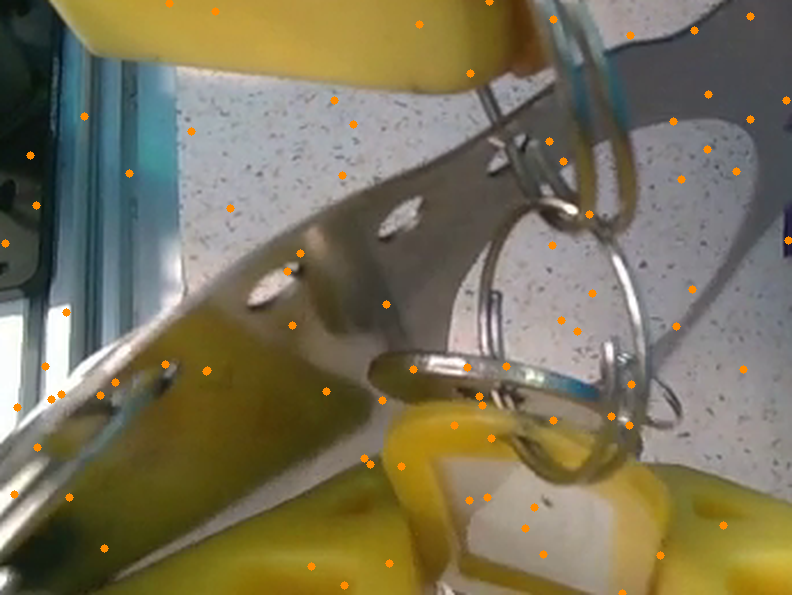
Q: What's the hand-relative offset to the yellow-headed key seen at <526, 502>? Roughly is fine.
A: 2mm to the left, 12mm up, 10mm back
